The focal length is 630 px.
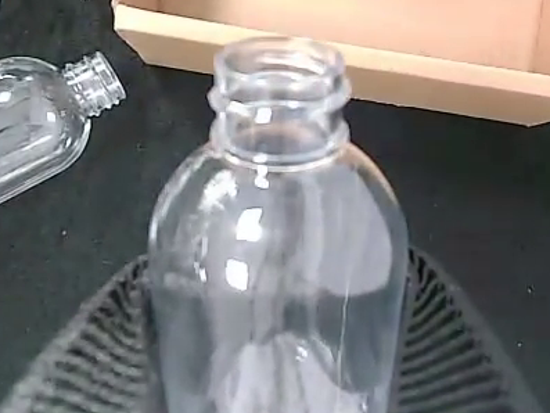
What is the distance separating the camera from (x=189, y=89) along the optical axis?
0.791ft

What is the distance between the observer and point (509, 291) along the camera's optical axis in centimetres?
24.4

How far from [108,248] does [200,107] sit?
0.063m

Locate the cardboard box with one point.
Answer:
[356,75]

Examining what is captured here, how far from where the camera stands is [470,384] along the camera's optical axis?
0.092 meters

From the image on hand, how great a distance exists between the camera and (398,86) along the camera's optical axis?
0.208 m

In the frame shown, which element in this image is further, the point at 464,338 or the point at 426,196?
the point at 426,196

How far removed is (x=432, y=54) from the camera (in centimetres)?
23.9

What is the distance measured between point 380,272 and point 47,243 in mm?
167

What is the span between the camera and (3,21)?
0.240 m

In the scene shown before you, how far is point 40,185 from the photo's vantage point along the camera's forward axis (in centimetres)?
24.1

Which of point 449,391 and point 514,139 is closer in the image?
point 449,391

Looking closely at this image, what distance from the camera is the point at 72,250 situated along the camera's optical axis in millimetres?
241

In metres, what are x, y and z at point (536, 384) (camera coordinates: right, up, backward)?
(0.101, -0.069, -0.244)

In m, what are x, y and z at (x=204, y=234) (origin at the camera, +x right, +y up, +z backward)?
(-0.012, -0.005, -0.107)

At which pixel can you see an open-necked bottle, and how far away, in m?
(277, 212), 0.104 m

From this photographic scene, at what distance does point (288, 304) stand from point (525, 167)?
0.172 metres
